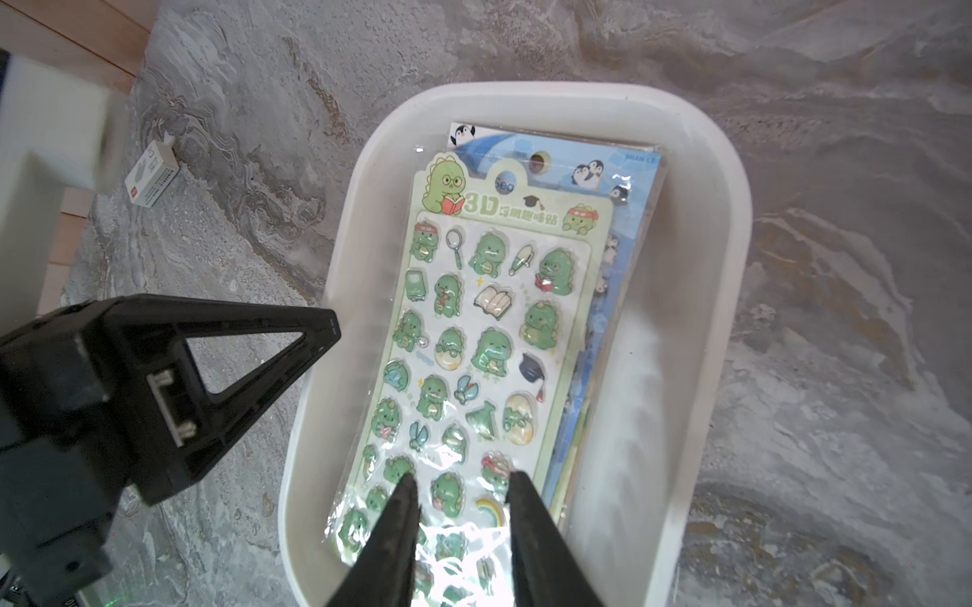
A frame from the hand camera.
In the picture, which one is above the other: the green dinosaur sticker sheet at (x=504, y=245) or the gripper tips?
the green dinosaur sticker sheet at (x=504, y=245)
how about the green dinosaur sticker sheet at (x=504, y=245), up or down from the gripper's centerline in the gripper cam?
up
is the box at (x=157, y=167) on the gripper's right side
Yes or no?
no
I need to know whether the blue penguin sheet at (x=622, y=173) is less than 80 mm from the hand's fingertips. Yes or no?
no
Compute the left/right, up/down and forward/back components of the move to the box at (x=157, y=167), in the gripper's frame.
left 304 mm, then up 48 mm, then forward 281 mm
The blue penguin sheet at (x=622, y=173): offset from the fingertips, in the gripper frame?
right 61 mm, then up 69 mm, then forward 84 mm
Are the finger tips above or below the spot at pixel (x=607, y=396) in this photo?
below
